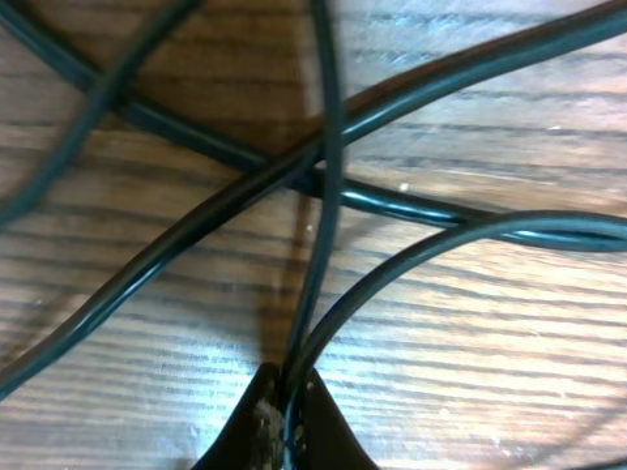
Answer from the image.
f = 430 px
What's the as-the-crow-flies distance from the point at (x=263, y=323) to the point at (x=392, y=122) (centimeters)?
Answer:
4.9 cm
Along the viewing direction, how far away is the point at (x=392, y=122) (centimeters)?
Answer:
7.5 cm
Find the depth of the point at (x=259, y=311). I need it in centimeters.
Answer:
9.0 cm
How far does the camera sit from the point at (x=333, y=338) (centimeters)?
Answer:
9.5 cm
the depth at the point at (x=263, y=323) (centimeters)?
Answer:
9.1 cm
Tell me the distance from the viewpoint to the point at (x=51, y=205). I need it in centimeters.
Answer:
7.5 cm
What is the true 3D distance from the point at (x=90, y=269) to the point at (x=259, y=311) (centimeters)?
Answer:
3.5 cm
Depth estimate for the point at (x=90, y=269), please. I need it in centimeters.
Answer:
8.2 cm
